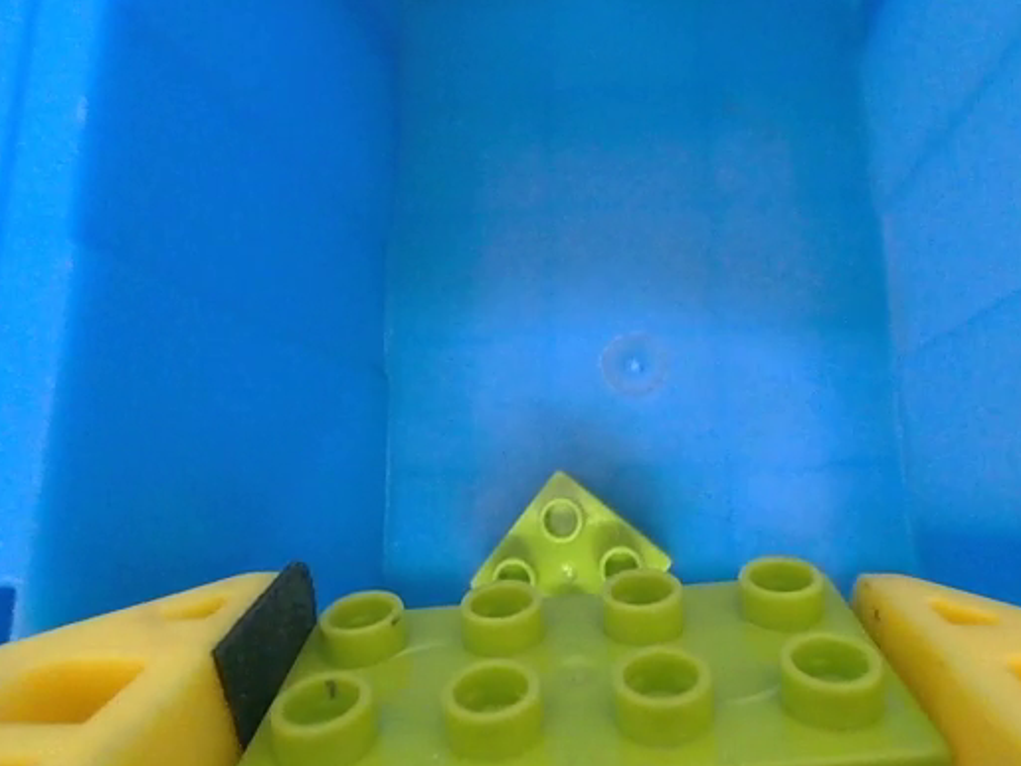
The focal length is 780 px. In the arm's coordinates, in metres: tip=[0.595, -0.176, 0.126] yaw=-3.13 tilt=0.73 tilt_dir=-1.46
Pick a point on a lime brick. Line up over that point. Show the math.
Lime brick: at (596, 691)
Going straight down, the gripper lands at: (576, 618)
Offset right in the picture ≈ 0.003 m
Offset up in the picture ≈ -0.005 m
Picture right, in the arm's axes = (cos(yaw), sin(yaw)) = (cos(-3.13), sin(-3.13)) = (-1.000, -0.012)
Picture up, in the arm's axes = (-sin(yaw), cos(yaw)) = (0.012, -1.000)
Move = offset right · picture right + offset up · picture up = 0.003 · (-1.000, -0.012) + (-0.005) · (0.012, -1.000) = (-0.003, 0.005) m
New position = tip + move = (0.595, -0.176) + (-0.003, 0.005) = (0.592, -0.171) m
Length of the move = √((-0.003)² + 0.005²) = 0.006 m
Already lined up (within 0.02 m)? 0.006 < 0.02, so yes
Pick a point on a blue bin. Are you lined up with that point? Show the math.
Blue bin: at (222, 246)
Going straight down, the gripper lands at: (576, 618)
Offset right in the picture ≈ -0.062 m
Offset up in the picture ≈ 0.058 m
Picture right, in the arm's axes = (cos(yaw), sin(yaw)) = (cos(-3.13), sin(-3.13)) = (-1.000, -0.012)
Picture up, in the arm's axes = (-sin(yaw), cos(yaw)) = (0.012, -1.000)
Move = offset right · picture right + offset up · picture up = -0.062 · (-1.000, -0.012) + 0.058 · (0.012, -1.000) = (0.063, -0.057) m
New position = tip + move = (0.595, -0.176) + (0.063, -0.057) = (0.658, -0.233) m
Length of the move = √(0.063² + (-0.057)²) = 0.085 m
Lined up (within 0.02 m)? 0.085 ≥ 0.02, so no
